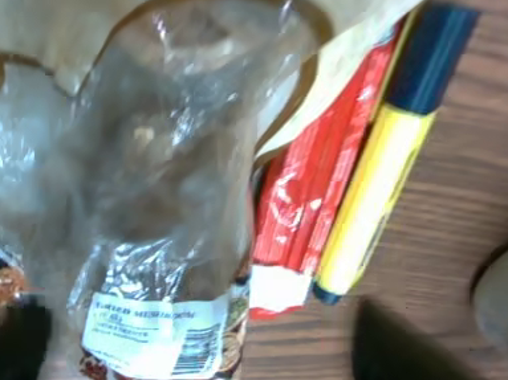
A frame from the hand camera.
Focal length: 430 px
The physical length of the blue cap located at <437, 41> comes to roughly 3 cm.
The depth of the blue cap located at <437, 41> is 12 cm.
